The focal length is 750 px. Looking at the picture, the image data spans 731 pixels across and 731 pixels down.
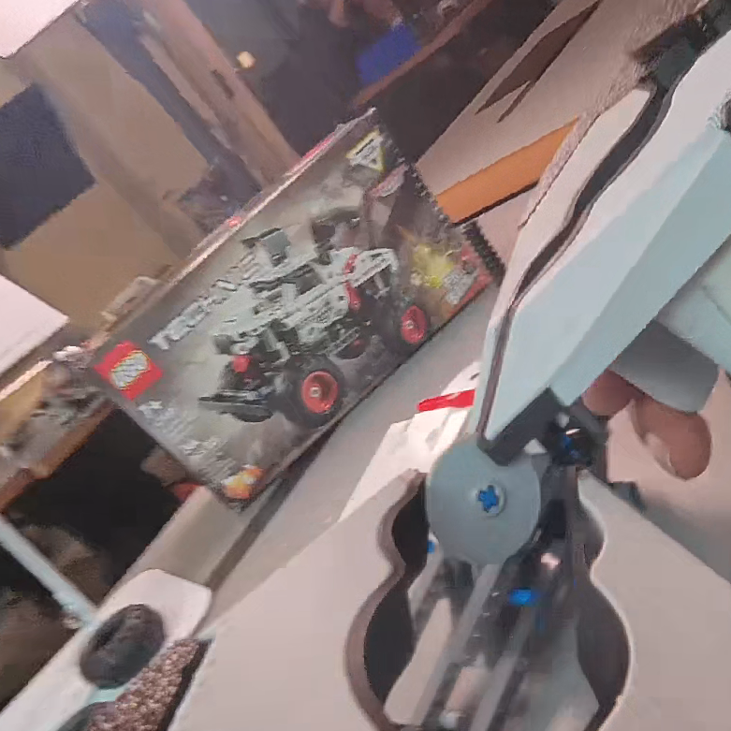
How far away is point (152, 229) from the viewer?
4.15m

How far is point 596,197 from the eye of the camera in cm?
15.0

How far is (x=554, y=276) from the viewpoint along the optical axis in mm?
137

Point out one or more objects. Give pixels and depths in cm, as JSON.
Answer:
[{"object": "thin grey round disc", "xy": [477, 514], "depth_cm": 13.4}, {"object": "Lego box", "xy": [284, 305], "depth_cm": 57.5}]

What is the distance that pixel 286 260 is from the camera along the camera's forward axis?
0.57 metres

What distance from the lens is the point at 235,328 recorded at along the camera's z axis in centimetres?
56.9

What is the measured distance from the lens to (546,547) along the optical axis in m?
0.26
